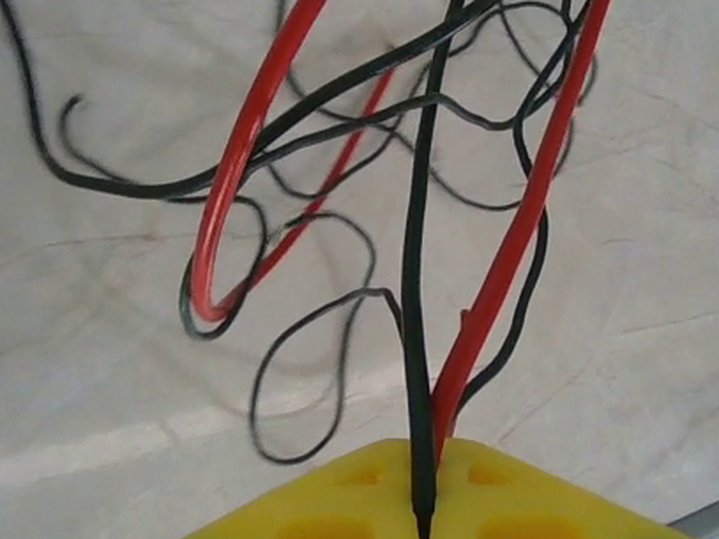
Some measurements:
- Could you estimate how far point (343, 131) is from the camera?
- About 20.0 cm.
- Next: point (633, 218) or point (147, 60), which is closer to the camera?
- It's point (147, 60).
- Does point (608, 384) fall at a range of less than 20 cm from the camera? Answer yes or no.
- No
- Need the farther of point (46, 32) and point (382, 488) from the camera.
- Point (46, 32).
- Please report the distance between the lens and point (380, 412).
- Depth: 22.5 cm.
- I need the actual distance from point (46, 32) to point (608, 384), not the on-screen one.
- Around 22.7 cm.
